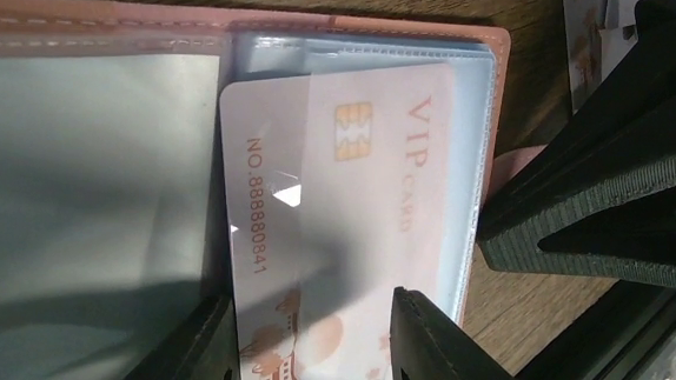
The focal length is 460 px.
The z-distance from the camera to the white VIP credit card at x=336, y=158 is nine centimetres.
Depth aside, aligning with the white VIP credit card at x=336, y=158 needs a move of zero centimetres right and three centimetres up.
